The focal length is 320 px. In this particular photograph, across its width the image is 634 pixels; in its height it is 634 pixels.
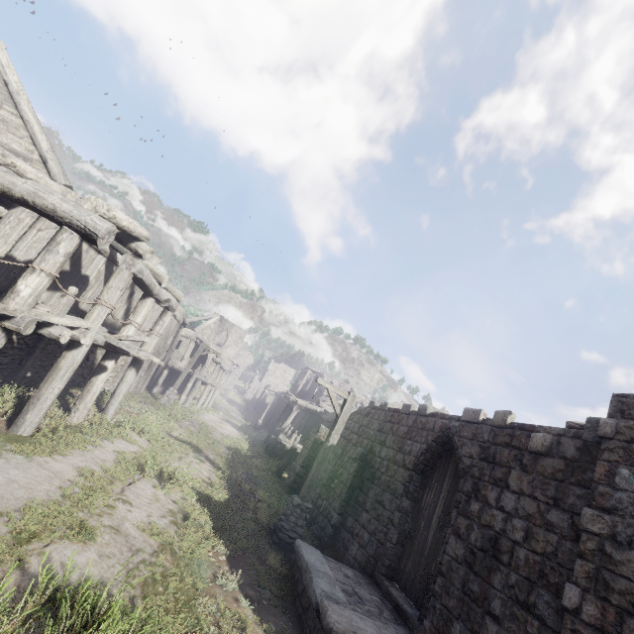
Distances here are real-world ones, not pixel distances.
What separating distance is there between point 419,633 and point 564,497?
406cm

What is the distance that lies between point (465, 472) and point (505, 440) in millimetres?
1266

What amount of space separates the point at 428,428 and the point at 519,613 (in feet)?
15.1

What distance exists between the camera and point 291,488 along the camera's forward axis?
51.6ft

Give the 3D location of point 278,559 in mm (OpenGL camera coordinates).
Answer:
(-922, -5856, -7664)

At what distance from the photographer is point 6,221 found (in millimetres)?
8008

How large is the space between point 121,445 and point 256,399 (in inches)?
2463

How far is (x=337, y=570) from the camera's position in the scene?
7723 millimetres

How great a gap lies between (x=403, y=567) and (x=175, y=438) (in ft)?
32.6

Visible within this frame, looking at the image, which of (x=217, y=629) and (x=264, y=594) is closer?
(x=217, y=629)

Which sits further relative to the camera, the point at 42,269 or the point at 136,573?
the point at 42,269

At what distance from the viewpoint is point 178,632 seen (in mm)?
4336

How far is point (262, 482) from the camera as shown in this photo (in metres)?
14.2

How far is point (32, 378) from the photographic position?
10.1 metres

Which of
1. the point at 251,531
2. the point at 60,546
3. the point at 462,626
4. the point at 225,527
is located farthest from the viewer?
the point at 251,531

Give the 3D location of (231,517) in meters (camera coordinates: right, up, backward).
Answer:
(-2.41, -5.64, -8.91)

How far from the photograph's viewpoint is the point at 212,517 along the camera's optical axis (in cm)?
811

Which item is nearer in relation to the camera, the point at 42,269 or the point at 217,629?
the point at 217,629

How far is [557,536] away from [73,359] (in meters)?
10.5

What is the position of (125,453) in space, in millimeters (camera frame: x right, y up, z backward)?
(-5187, -3686, -8578)

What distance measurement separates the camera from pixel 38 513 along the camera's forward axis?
4734mm

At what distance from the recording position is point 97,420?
10867 mm

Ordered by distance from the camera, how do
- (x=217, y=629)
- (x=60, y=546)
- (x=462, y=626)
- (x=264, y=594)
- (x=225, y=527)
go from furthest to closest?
(x=225, y=527) → (x=264, y=594) → (x=462, y=626) → (x=217, y=629) → (x=60, y=546)
